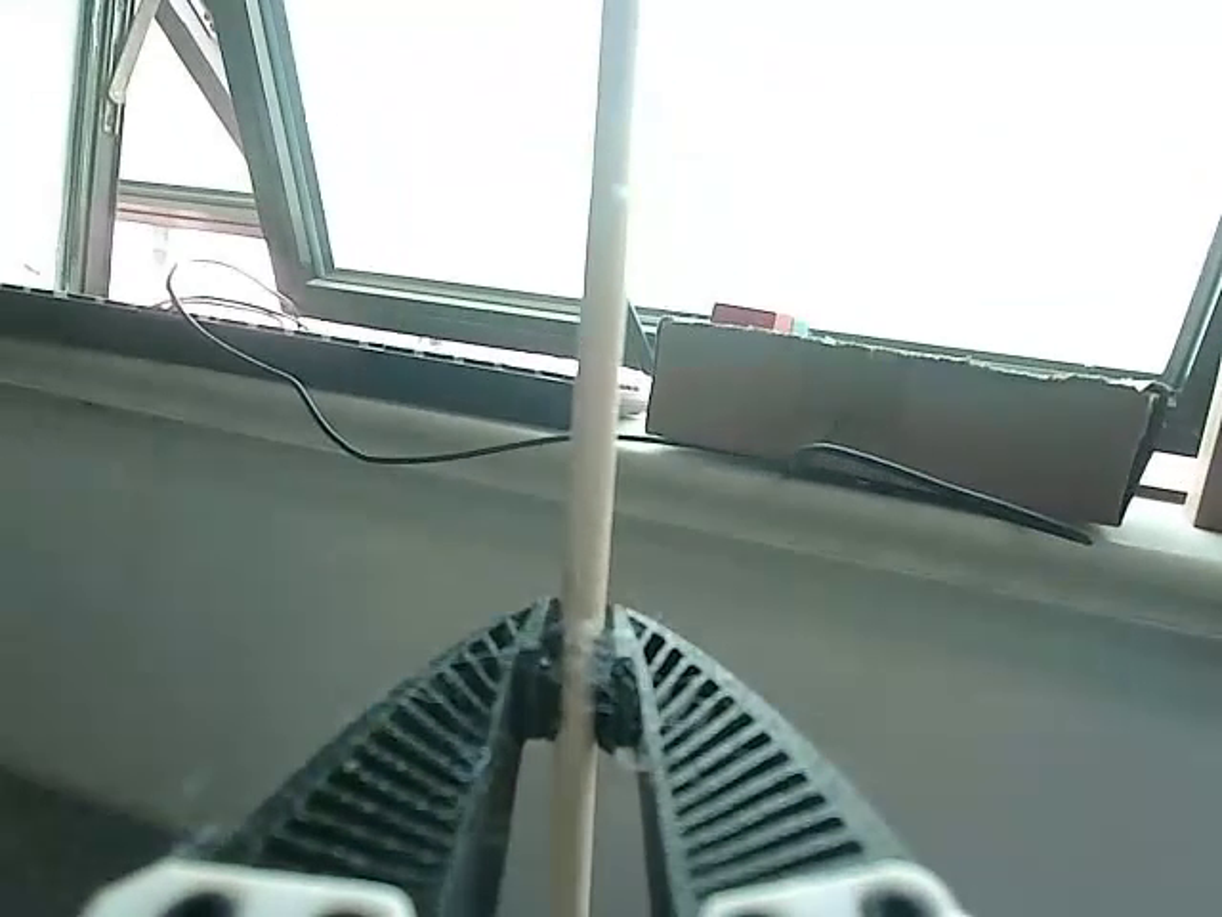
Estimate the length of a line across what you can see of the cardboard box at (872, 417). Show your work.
True size ≈ 18.2 cm
Edges: (654, 387), (1146, 456)
Size in pixels = √((1146 - 654)² + (456 - 387)²) = 497 px
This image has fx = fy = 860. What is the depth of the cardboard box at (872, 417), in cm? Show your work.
Depth = focal length × true size / size in pixels = 860 × 18.2 / 497 = 31.5 cm
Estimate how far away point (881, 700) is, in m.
0.376
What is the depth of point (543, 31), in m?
0.704
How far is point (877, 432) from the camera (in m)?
0.334
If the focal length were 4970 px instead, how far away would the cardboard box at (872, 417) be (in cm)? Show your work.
Depth = focal length × true size / size in pixels = 4970 × 18.2 / 497 = 182.0 cm
